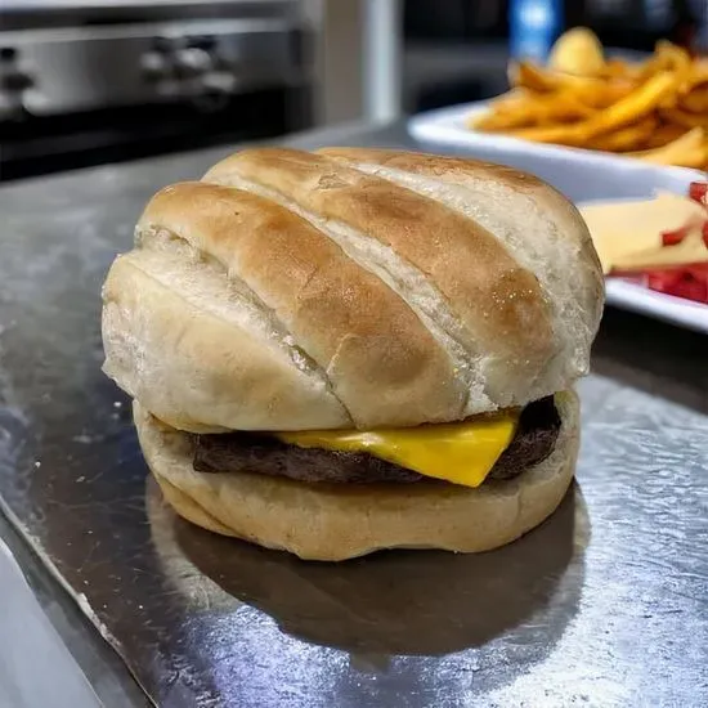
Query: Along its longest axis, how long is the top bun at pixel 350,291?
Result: Roughly 11.1 centimetres at its longest.
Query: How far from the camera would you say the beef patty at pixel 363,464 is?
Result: 35.1 centimetres.
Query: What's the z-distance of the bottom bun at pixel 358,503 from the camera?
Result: Depth: 36.1 centimetres.
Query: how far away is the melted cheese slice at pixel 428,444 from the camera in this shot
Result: The camera is 35.1 centimetres from the melted cheese slice at pixel 428,444.
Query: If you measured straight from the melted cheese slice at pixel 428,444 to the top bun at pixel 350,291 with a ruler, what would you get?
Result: The distance is about 3.7 centimetres.
